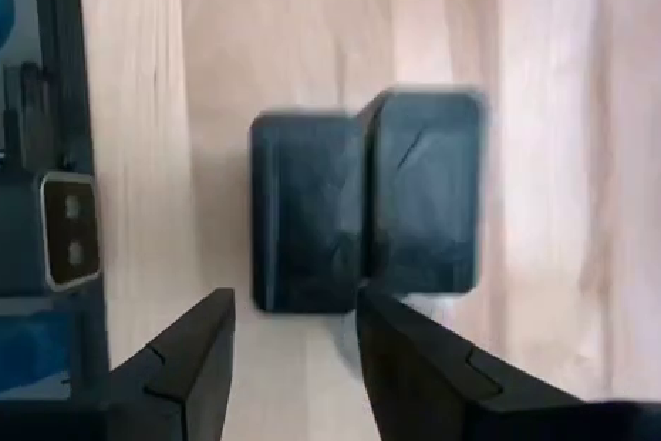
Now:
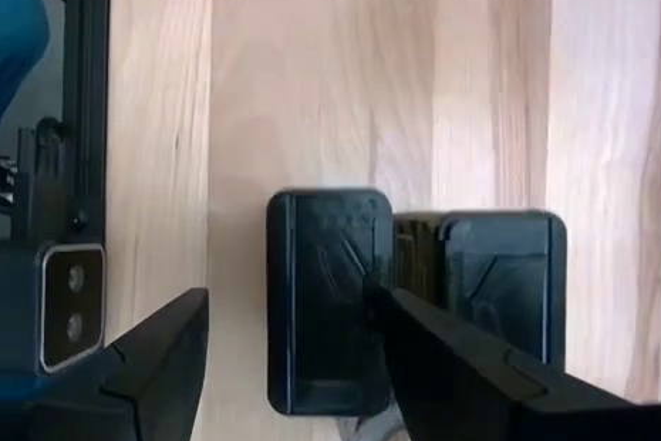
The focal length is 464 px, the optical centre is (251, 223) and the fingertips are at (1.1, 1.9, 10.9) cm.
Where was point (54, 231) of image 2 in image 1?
[47, 167]
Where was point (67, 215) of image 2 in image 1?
[57, 155]
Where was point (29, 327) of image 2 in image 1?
[33, 250]
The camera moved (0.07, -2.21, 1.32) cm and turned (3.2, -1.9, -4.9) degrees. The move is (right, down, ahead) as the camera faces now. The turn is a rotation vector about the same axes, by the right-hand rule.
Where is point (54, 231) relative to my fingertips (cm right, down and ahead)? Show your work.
Match in image 1: (47, 167)
Lens distortion: small
With the camera's turn undone = (47, 167) rotated by (-3.2, 1.9, 4.9) degrees = (71, 178)
Parallax in y = 178 - 231 = -53 px
Pixels from centre = 178 - 223 = -45 px
Depth = (focal length × move down - pixels from centre × move ahead) / parallax = (464 × (-2.21) - (-45) × 1.32) / (-53) = (-1025.44 - (-59.4)) / (-53) = -966.04 / (-53) = 18.2 cm
Right of the camera = (x - centre x) × depth / focal length = (54 - 251) × 18.2 / 464 = -7.7 cm
Down from the camera = (y - centre y) × depth / focal length = (231 - 223) × 18.2 / 464 = 0.3 cm
Offset = (right, down, depth) - fingertips = (-7.7, 0.3, 18.2) - (1.1, 1.9, 10.9) = (-8.8, -1.6, 7.3) cm
Is that point where the fingertips would close? no
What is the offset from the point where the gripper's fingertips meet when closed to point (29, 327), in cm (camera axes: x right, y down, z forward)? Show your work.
Match in image 1: (33, 250)
Lens distortion: small
With the camera's turn undone = (33, 250) rotated by (-3.2, 1.9, 4.9) degrees = (48, 258)
Parallax in y = 258 - 327 = -69 px
Pixels from centre = 258 - 223 = 35 px
Depth = (focal length × move down - pixels from centre × move ahead) / parallax = (464 × (-2.21) - 35 × 1.32) / (-69) = (-1025.44 - 46.2) / (-69) = -1071.64 / (-69) = 15.5 cm
Right of the camera = (x - centre x) × depth / focal length = (29 - 251) × 15.5 / 464 = -7.4 cm
Down from the camera = (y - centre y) × depth / focal length = (327 - 223) × 15.5 / 464 = 3.5 cm
Offset = (right, down, depth) - fingertips = (-7.4, 3.5, 15.5) - (1.1, 1.9, 10.9) = (-8.5, 1.6, 4.6) cm
Is that point where the fingertips would close? no
